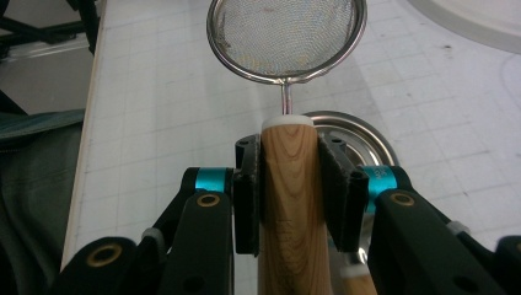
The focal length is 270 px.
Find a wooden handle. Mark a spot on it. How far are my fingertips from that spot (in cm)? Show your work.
Where the fingertips would meet: at (281, 162), depth ≈ 11.2 cm
Wooden handle: at (294, 261), depth ≈ 7.4 cm
Forward = object depth − fingertip depth = 7.4 − 11.2 = -3.8 cm
Right of the fingertips ≈ 0.1 cm
Down from the fingertips ≈ 2.5 cm
Straight-line distance = √(forward² + right² + down²) = √((-3.8)² + 0.1² + 2.5²) = 4.5 cm
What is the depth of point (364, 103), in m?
0.171
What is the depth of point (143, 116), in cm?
18.5
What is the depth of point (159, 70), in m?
0.204
